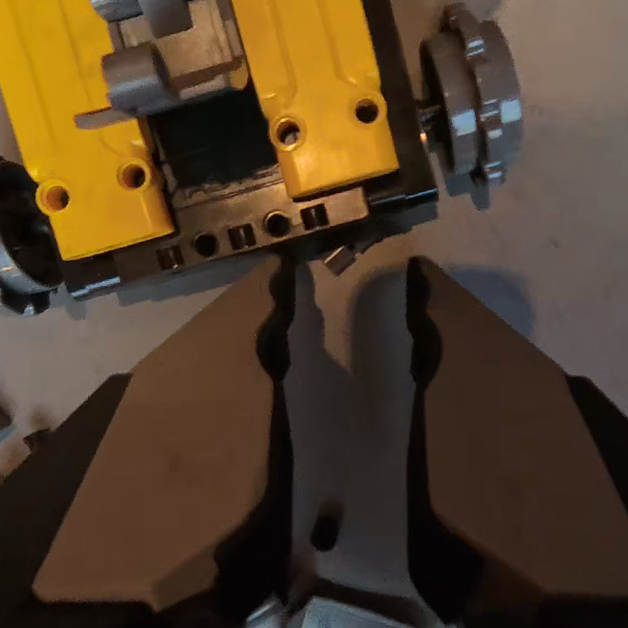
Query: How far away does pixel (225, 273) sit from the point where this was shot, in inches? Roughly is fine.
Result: Somewhere near 6in.
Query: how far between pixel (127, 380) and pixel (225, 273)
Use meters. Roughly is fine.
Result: Just about 0.07m.
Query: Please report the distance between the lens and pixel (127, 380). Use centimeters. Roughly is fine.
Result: That's 9cm.
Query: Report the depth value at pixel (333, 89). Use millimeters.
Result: 113mm, roughly.
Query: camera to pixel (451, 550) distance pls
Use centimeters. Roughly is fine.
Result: I'd say 7cm.
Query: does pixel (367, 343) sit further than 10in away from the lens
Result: No.
